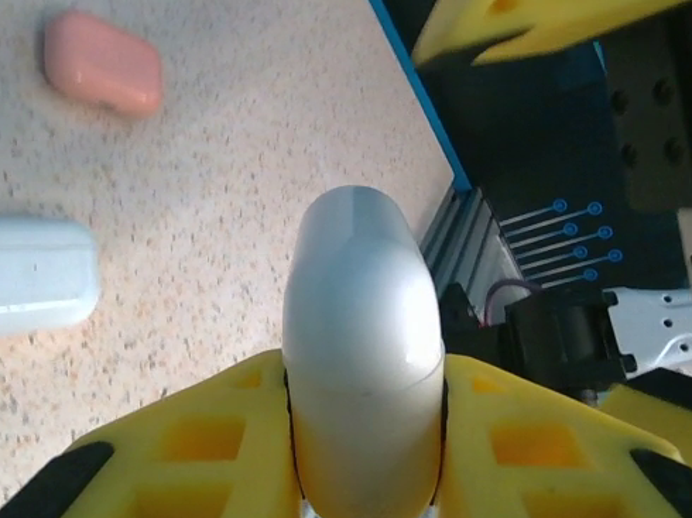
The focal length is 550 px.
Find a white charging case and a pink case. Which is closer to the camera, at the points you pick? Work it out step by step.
White charging case: pixel (12, 275), depth ≈ 19.7 cm
Pink case: pixel (102, 62), depth ≈ 26.0 cm
Compare the depths: 19.7 < 26.0
Answer: white charging case
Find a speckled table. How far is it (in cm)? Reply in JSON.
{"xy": [236, 33], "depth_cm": 39.6}
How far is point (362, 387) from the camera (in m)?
0.06
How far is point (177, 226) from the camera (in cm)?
29.3
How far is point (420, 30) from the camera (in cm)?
68.9
